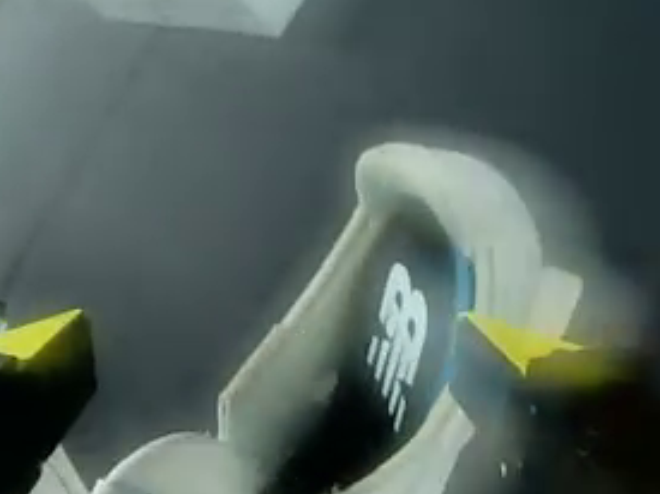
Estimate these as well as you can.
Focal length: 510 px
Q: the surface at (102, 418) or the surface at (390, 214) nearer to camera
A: The surface at (390, 214).
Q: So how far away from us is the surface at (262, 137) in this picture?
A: 358 millimetres.
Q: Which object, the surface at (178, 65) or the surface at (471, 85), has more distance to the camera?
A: The surface at (178, 65).
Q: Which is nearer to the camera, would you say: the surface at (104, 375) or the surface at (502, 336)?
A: The surface at (502, 336).
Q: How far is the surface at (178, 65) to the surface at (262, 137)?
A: 167 millimetres.
